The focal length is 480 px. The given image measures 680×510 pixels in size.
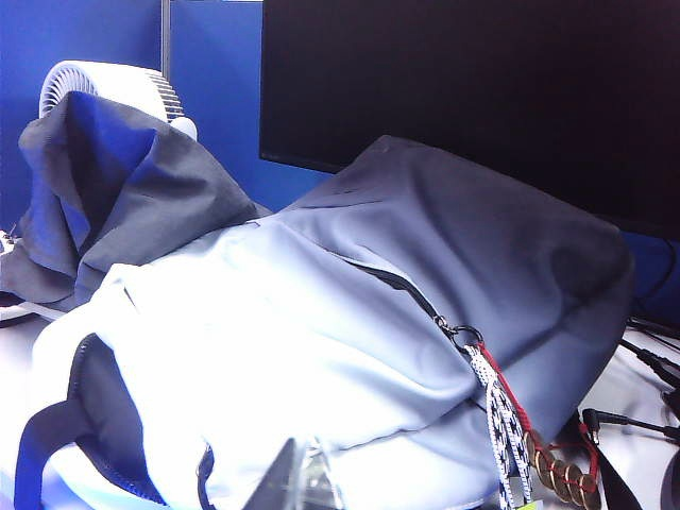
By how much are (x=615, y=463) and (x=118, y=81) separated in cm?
78.3

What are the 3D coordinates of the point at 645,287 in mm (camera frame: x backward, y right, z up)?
(-662, 408, -46)

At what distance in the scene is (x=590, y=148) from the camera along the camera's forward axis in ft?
1.691

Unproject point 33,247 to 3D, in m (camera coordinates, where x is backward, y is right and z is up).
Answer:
(-0.491, -0.316, 0.007)

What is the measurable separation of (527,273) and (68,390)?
362 mm

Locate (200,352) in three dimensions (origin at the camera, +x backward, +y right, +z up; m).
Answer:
(-0.329, -0.099, -0.067)

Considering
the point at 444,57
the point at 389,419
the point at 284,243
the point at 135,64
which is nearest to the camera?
the point at 389,419

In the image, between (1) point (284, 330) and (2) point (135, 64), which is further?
(2) point (135, 64)

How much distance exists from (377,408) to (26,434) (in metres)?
0.246

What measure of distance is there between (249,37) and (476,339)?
74.8 centimetres

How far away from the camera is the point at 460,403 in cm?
32.7

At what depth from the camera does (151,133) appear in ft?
1.589

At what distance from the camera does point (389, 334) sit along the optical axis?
1.167 ft

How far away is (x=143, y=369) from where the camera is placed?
31.7 cm

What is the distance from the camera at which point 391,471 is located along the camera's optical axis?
0.293 metres

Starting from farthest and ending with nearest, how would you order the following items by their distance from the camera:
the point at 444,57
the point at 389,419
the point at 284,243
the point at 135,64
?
the point at 135,64
the point at 444,57
the point at 284,243
the point at 389,419

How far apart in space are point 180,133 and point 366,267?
0.266m

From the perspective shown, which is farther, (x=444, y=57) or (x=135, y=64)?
(x=135, y=64)

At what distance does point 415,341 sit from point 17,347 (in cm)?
43.4

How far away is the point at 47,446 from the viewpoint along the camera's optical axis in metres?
0.333

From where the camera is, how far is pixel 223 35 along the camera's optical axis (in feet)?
2.950

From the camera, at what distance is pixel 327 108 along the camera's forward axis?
0.661m
